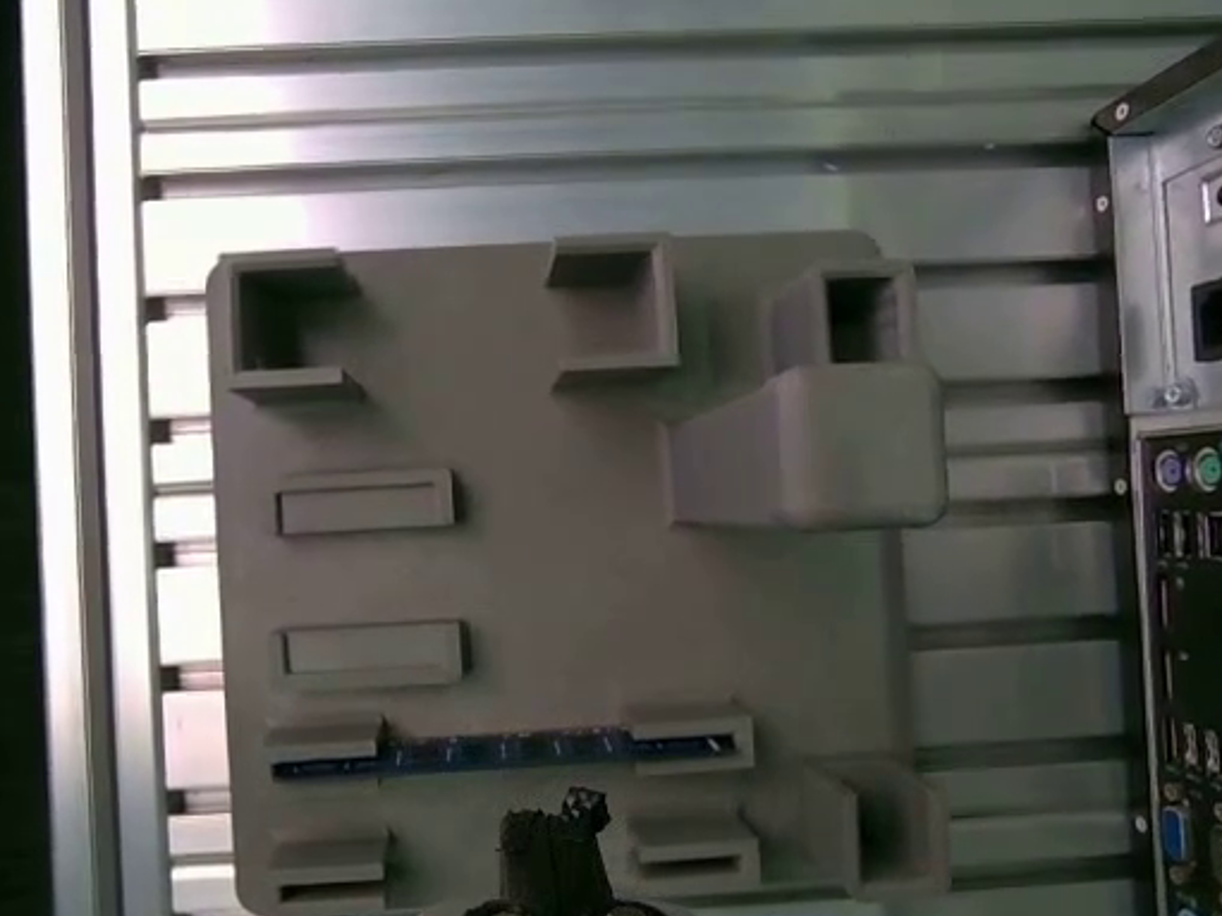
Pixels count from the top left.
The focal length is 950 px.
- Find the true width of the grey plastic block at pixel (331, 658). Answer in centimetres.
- 1.9cm
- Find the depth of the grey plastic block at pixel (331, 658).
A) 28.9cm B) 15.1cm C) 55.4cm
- A) 28.9cm
